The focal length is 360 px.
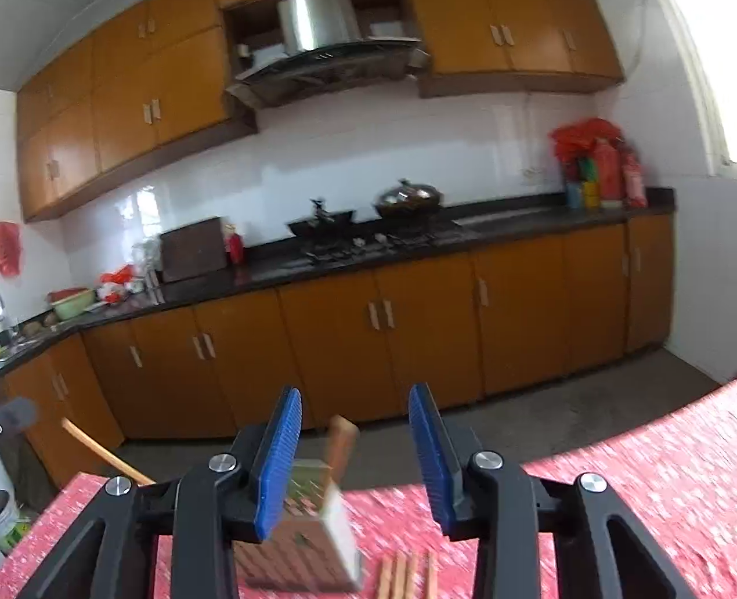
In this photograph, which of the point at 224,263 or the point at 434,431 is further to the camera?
the point at 224,263

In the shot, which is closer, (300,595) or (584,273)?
(300,595)

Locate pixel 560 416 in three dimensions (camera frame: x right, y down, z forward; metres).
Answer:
(0.814, 0.487, 1.299)

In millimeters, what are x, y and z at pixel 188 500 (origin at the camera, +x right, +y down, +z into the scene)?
(-38, 42, 60)

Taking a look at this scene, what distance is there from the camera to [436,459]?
0.265ft

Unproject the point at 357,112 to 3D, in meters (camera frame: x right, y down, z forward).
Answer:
(-0.049, -0.977, 1.694)

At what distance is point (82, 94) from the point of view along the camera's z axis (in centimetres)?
125.3

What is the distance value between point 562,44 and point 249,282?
186.6 centimetres

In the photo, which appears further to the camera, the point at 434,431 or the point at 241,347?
the point at 241,347

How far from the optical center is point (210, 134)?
1465 mm

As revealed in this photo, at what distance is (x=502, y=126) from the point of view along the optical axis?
170.3 centimetres

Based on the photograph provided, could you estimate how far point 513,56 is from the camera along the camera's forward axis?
50.32 inches

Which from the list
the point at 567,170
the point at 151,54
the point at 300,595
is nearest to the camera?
the point at 300,595

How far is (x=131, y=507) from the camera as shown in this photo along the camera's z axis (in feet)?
0.184

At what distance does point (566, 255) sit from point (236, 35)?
1.917m

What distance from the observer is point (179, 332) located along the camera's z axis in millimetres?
1388

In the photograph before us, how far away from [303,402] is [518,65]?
1.824 meters

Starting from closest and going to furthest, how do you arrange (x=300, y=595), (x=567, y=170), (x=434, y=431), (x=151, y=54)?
1. (x=434, y=431)
2. (x=300, y=595)
3. (x=151, y=54)
4. (x=567, y=170)

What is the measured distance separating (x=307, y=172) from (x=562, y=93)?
5.147 ft

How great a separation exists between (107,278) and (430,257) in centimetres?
186.4

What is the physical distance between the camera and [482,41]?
49.71 inches

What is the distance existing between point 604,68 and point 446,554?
6.867 feet

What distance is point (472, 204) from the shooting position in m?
1.806
